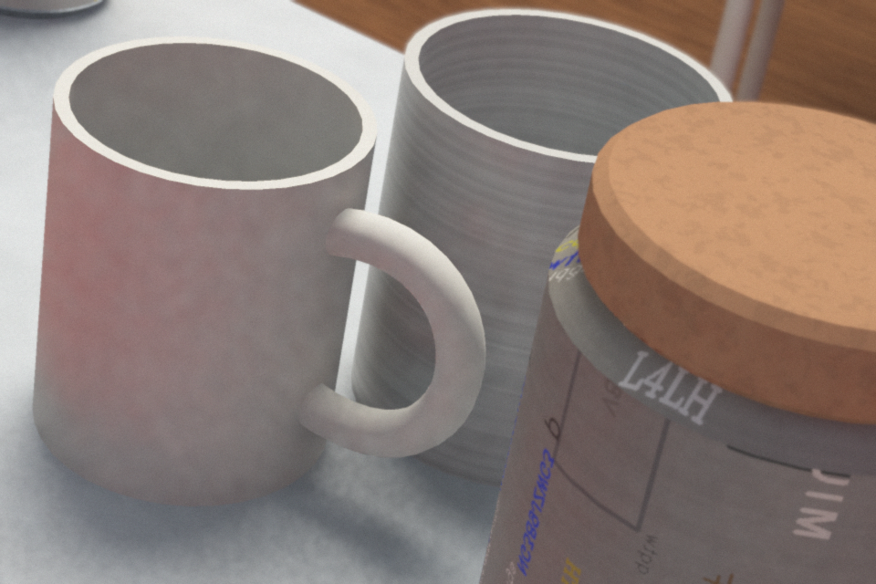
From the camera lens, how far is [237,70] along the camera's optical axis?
435 mm

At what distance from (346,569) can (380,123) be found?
0.202m

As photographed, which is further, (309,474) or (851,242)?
(309,474)

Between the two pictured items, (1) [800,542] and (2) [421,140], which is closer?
(1) [800,542]

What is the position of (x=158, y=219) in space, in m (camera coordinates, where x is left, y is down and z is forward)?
(0.054, -0.014, 0.384)

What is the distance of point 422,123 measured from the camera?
0.415 metres

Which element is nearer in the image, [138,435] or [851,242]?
[851,242]

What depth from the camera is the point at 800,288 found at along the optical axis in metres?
0.271

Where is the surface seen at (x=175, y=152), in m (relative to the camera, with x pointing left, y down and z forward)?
(0.058, -0.031, 0.444)

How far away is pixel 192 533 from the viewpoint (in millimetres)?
413

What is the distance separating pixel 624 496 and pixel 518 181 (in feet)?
0.427

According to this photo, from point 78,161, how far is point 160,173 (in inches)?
0.75

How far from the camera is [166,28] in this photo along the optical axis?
61.3 cm

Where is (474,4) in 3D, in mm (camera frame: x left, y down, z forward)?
(-52, -418, 2905)

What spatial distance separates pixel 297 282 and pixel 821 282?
0.149 metres

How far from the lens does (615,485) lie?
0.937 feet

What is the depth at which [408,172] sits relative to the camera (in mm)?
423

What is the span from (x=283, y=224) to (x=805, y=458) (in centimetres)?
14.6

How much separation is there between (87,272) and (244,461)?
0.173ft

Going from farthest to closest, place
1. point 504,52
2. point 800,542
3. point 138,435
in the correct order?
1. point 504,52
2. point 138,435
3. point 800,542

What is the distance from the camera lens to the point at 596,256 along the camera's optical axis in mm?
287

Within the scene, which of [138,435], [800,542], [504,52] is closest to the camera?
[800,542]

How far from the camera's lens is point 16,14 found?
0.599 metres
